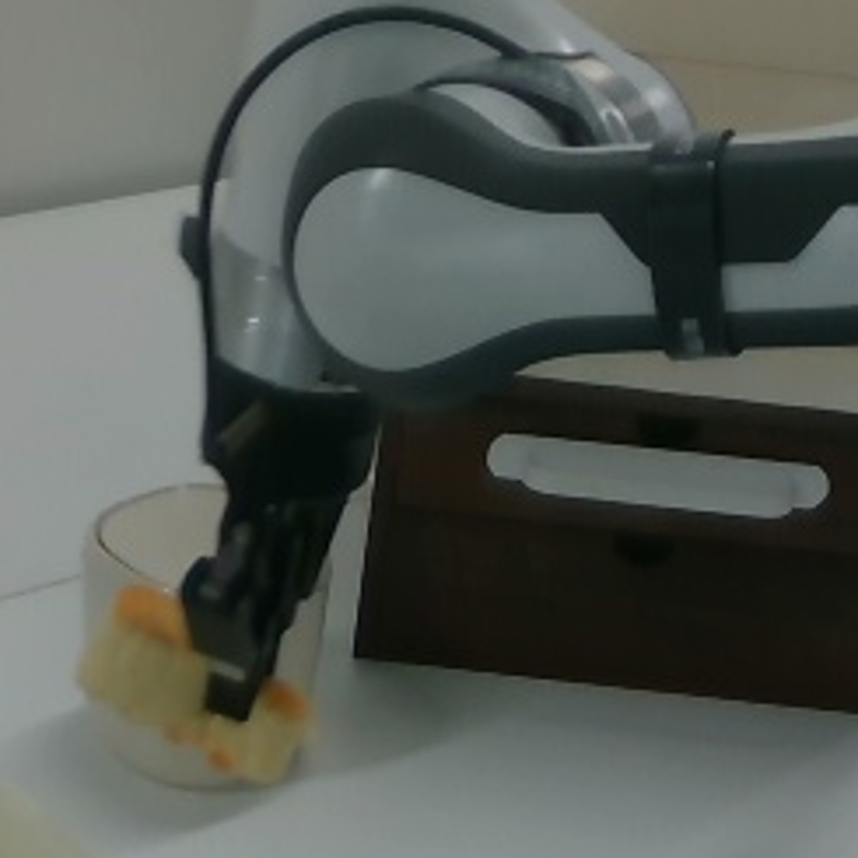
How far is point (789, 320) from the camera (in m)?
0.644
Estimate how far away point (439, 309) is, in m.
0.681
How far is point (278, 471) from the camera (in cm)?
86.5
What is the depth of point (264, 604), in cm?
92.0
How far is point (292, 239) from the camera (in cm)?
70.4
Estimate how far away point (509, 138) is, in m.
0.679
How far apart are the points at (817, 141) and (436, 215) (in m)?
0.118
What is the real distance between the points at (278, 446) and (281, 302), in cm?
6.5
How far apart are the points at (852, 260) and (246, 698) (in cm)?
40.2
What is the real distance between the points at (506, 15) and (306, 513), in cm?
24.7
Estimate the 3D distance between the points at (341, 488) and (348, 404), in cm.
3.9
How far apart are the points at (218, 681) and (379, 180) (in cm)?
32.2
